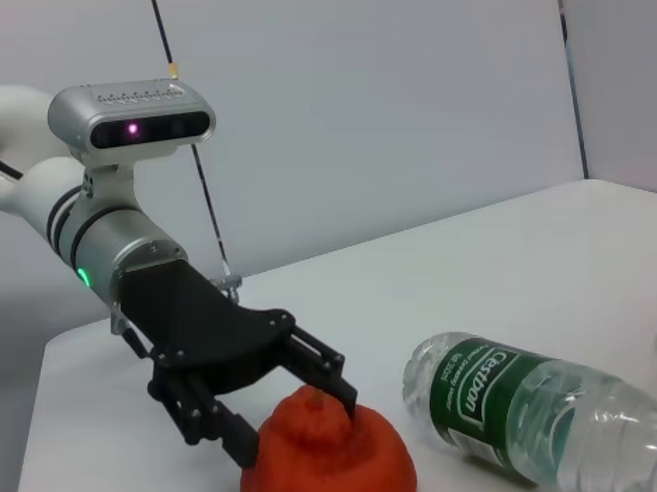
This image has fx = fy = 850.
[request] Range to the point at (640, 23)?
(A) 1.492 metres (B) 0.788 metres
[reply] (B) 0.788 metres
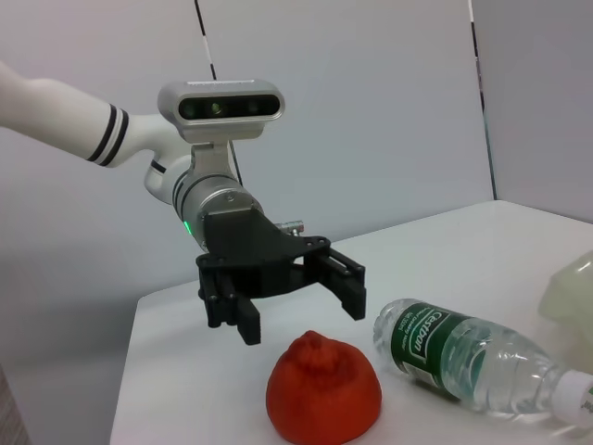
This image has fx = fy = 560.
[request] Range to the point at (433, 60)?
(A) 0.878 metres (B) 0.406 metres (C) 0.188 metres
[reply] (A) 0.878 metres
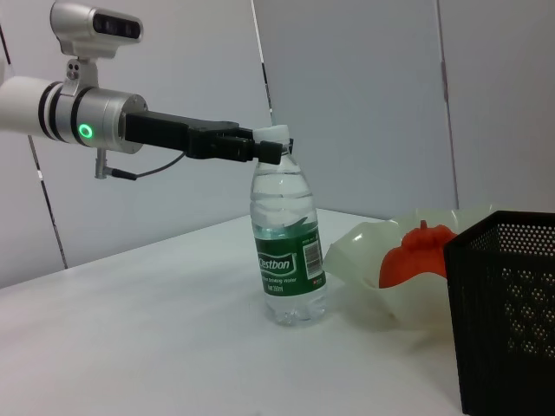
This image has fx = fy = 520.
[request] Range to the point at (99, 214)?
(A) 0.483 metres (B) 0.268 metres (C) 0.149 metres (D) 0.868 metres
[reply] (D) 0.868 metres
